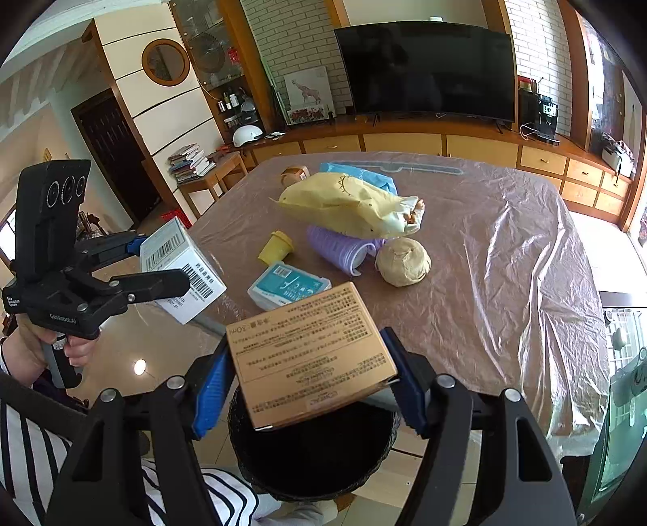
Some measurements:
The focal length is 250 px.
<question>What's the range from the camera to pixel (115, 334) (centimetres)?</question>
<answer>150.6</answer>
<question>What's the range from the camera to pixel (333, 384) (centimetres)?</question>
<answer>8.1</answer>
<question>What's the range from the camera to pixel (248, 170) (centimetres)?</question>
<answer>203.8</answer>
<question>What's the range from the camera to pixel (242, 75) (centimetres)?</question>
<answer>163.4</answer>
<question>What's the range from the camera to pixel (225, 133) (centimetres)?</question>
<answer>207.4</answer>
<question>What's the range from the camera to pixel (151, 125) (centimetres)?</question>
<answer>137.9</answer>
